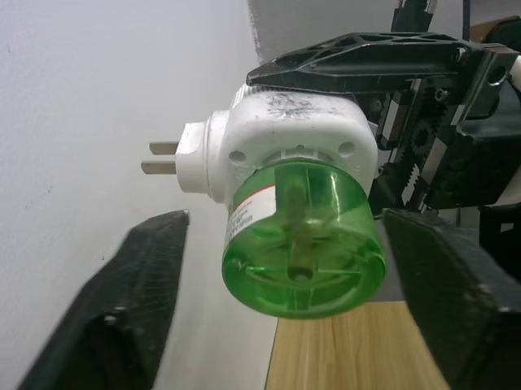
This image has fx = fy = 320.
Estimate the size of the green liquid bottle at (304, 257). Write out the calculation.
Actual span ≈ 4.8 cm
Edges: (304, 160), (304, 318)
Span in the image = 318 - 160 = 158 px
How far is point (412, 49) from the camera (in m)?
0.097
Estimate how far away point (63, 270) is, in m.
0.187
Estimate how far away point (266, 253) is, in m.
0.087
